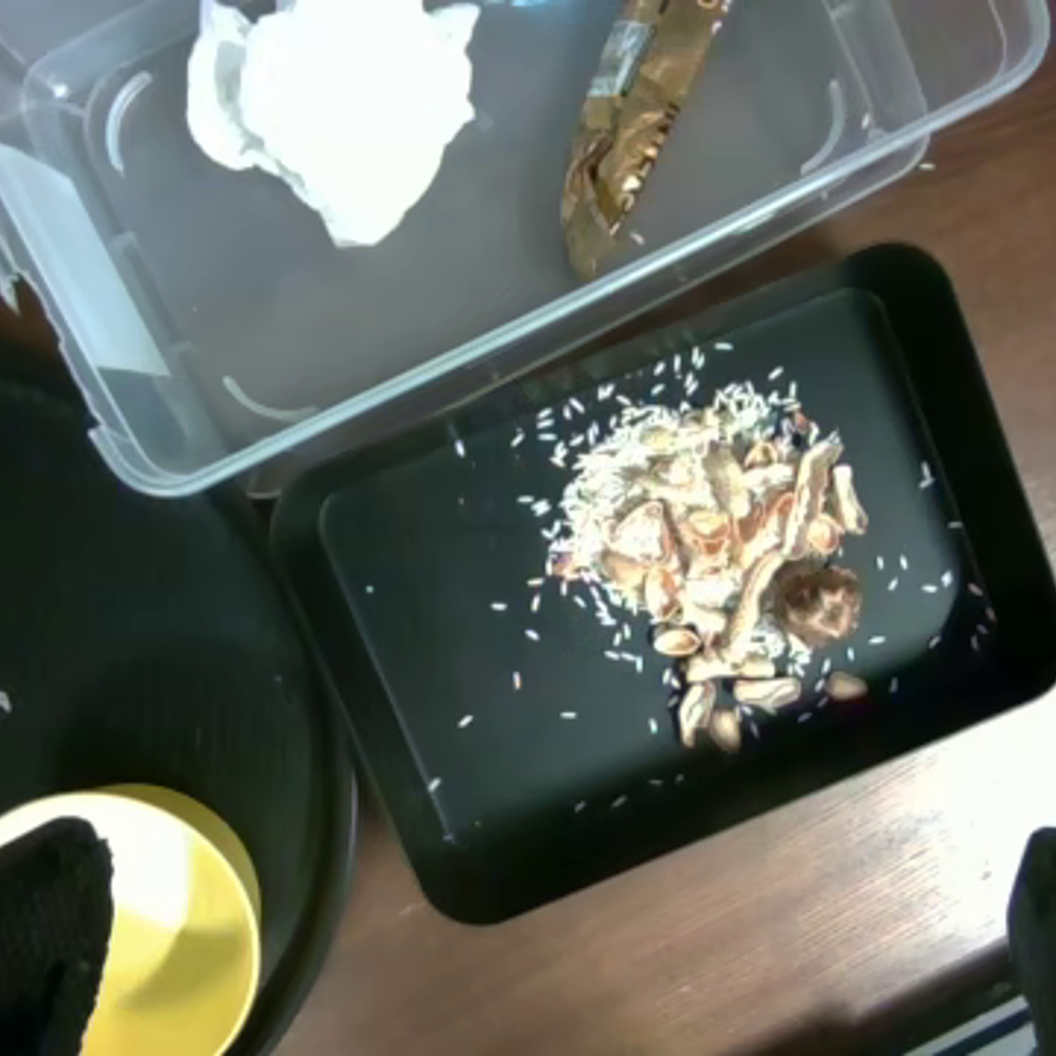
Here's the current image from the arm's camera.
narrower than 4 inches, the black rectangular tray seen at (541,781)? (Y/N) N
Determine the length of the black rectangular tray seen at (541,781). approx. 10.9 inches
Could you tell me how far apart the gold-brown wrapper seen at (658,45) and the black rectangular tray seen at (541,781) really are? approx. 11.5 inches
